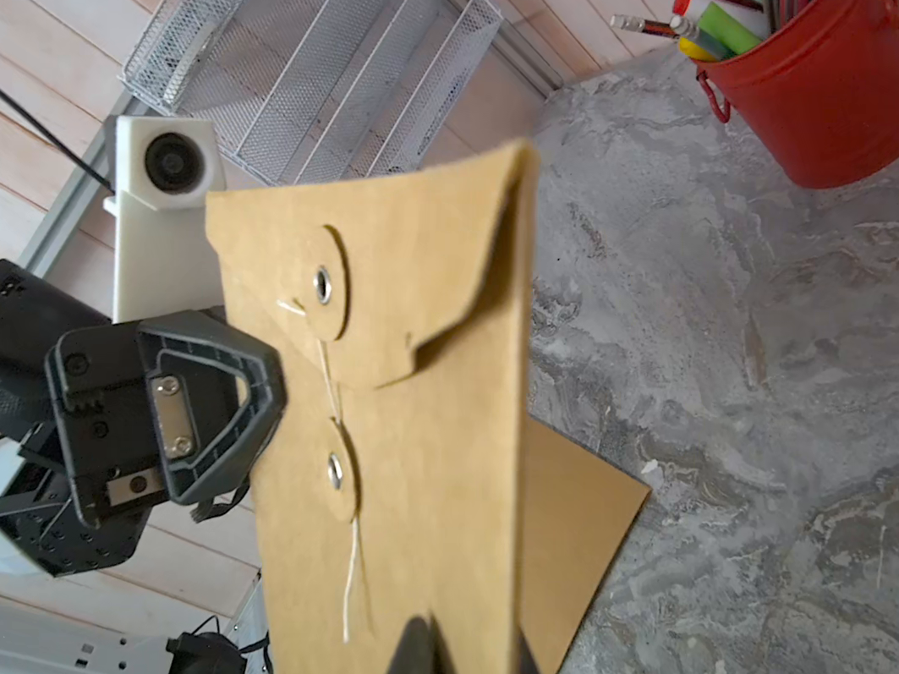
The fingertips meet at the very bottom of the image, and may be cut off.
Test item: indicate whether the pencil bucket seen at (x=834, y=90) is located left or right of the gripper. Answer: Right.
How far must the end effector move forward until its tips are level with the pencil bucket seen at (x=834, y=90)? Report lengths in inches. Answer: 11.0 in.
